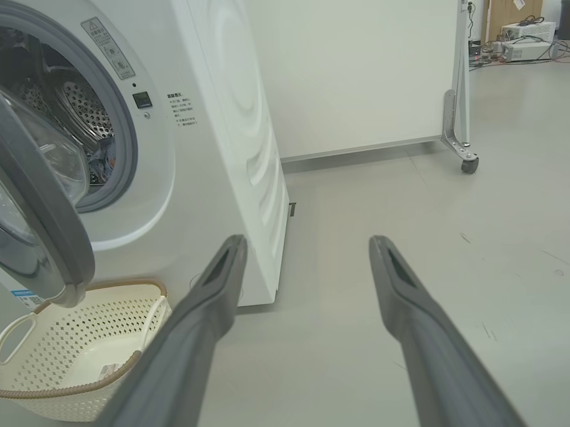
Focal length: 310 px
**The point at [416, 34] and the point at [314, 164]: distance?
(a) 56.0 cm (b) 91.3 cm**
a

**From the camera, how far is the point at [519, 365]?
(a) 26.3 cm (b) 46.9 cm (c) 14.8 cm (d) 83.6 cm**
b

**How much greater is the camera distance to the point at [478, 144] than to the point at [416, 34]?
(a) 15.6 cm (b) 22.0 cm**
b

